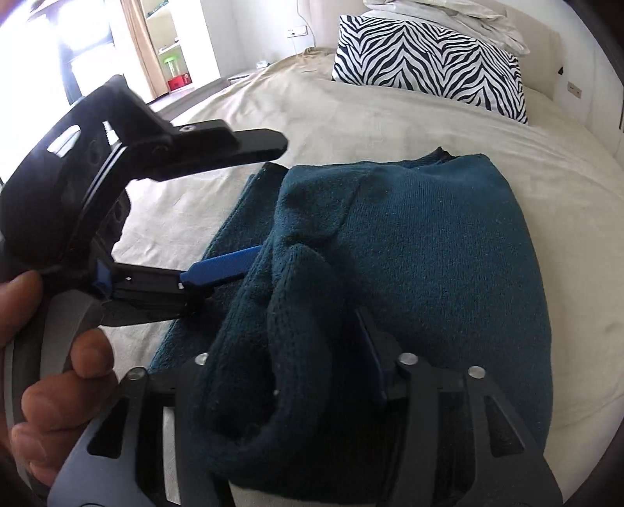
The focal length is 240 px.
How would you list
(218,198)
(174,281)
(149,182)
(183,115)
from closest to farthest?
(174,281)
(218,198)
(149,182)
(183,115)

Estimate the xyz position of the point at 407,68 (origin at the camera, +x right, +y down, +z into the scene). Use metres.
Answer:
(0.271, -0.478, 0.459)

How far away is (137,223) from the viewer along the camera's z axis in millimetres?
259

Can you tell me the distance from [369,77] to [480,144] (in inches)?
16.12

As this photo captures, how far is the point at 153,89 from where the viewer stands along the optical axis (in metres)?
1.545

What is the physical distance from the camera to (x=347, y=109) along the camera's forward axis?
1.298 feet

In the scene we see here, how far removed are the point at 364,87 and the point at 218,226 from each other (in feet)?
1.736

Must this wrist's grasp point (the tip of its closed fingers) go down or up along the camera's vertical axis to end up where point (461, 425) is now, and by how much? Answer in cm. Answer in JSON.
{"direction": "down", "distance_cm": 1.8}

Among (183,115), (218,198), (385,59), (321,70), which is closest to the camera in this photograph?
(218,198)

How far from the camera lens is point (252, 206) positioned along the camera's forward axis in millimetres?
211

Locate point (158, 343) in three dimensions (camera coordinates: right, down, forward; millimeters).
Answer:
(-118, 75, 160)

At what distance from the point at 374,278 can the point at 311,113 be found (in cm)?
38.0

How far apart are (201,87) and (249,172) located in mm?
1549

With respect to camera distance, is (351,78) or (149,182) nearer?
(149,182)

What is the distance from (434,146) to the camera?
28.3 centimetres

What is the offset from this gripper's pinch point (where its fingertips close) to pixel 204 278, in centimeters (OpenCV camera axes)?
(-6.1, -2.0, 0.8)

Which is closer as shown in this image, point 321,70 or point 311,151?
point 311,151

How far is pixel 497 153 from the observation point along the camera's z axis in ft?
0.873

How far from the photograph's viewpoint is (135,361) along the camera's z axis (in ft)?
0.494

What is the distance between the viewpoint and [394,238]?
0.144m

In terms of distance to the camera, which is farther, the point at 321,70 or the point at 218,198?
the point at 321,70

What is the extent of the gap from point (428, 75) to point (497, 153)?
35.0 centimetres

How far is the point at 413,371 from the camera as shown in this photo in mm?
69

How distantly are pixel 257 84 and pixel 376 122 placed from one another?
54.0 cm

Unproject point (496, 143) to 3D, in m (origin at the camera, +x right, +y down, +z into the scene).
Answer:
(0.330, -0.184, 0.288)

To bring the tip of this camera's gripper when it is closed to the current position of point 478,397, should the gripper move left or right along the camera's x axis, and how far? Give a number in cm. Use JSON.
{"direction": "right", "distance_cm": 5.6}

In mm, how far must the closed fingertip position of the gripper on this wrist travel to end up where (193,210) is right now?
196
